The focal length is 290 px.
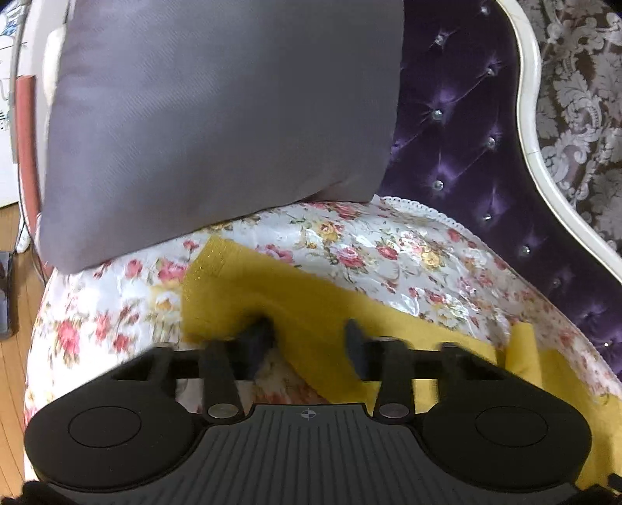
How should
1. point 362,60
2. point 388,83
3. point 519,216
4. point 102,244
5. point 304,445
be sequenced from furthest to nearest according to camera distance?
point 519,216 > point 388,83 > point 362,60 > point 102,244 > point 304,445

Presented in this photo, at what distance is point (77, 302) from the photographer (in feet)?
0.496

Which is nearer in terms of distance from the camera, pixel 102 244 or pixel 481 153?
pixel 102 244

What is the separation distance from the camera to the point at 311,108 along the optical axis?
211 mm

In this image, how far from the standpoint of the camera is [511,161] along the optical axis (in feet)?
1.236

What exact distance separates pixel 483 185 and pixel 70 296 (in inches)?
21.21

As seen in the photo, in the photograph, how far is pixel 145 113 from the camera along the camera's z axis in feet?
0.447

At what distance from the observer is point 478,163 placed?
15.50 inches

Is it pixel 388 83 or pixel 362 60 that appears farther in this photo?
pixel 388 83

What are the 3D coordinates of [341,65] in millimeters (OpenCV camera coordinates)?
(31, -171, 212)

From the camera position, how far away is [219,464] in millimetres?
44

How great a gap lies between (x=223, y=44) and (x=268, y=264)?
0.506ft

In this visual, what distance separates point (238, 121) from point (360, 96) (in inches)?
5.45

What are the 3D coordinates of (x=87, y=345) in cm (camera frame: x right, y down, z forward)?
(-13.8, 5.4, 13.8)

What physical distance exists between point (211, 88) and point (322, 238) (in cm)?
15.1

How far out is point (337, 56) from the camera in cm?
20.5

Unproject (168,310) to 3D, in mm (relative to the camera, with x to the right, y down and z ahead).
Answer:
(-83, 30, 158)

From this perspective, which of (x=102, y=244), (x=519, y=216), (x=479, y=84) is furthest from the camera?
(x=519, y=216)

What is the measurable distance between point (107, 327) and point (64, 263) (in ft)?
0.197

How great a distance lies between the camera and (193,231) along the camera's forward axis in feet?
0.653

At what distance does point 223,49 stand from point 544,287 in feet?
1.855

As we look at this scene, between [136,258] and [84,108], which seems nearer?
[84,108]

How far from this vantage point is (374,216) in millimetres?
315
